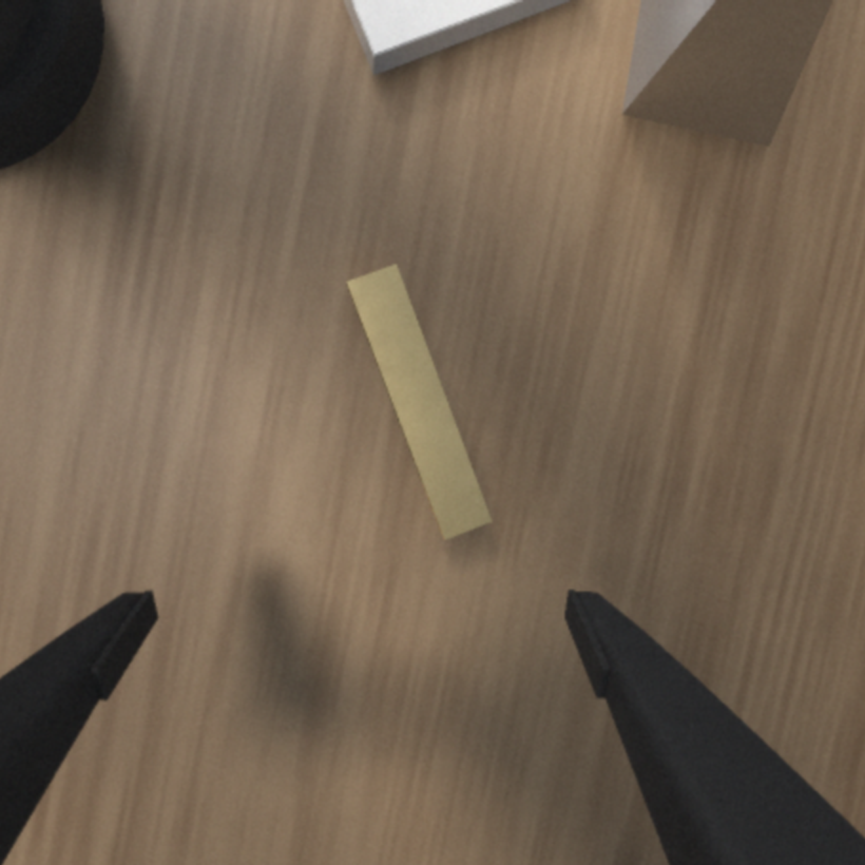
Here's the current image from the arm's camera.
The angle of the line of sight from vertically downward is 7°.
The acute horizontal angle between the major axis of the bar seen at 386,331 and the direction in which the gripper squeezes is 69°.
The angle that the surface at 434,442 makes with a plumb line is 90°.
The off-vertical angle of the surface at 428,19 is 90°.
